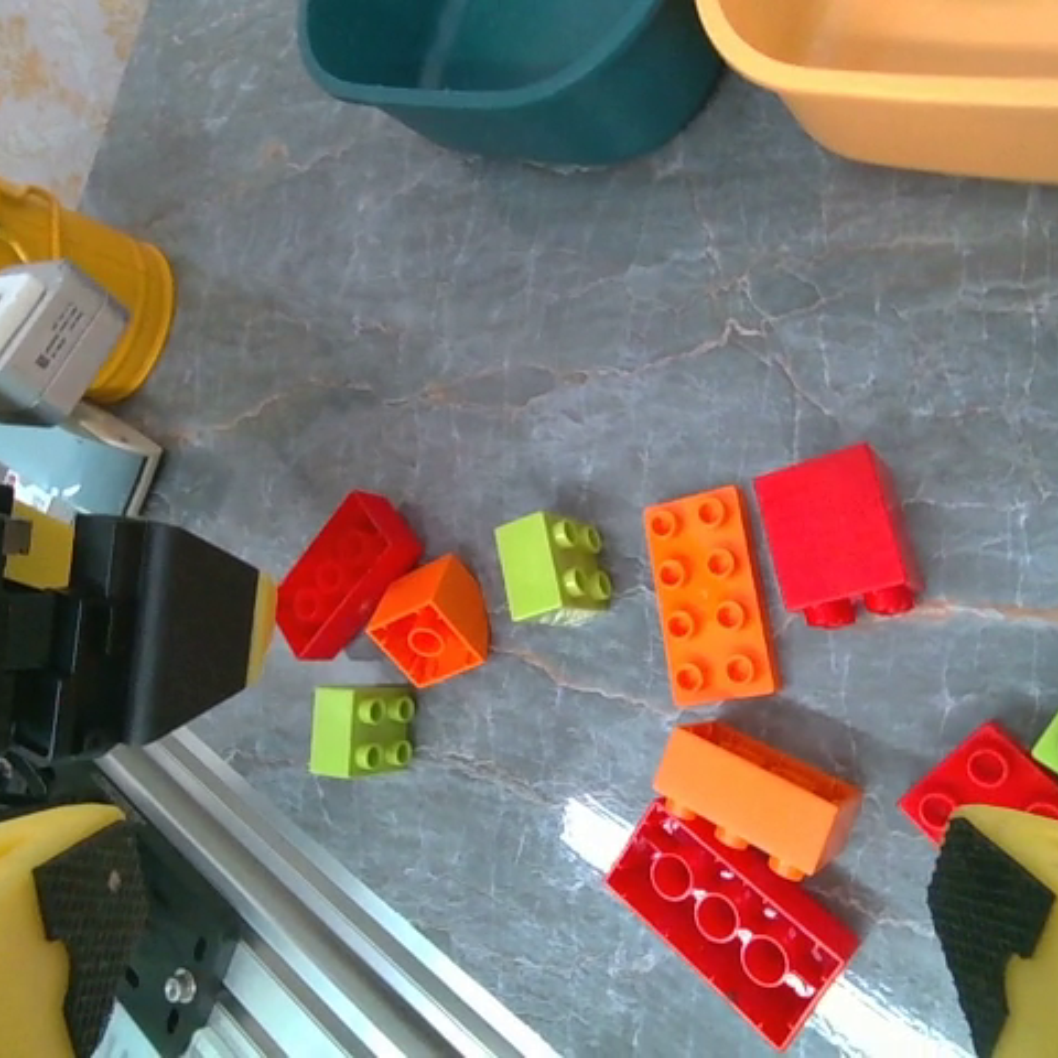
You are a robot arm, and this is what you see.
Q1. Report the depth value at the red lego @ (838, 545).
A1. 8.8 inches

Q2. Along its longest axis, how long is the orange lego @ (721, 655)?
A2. 2.4 inches

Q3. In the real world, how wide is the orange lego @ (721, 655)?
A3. 1.3 inches

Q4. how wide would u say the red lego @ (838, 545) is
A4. 1.3 inches

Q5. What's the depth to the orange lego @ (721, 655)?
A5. 10.1 inches

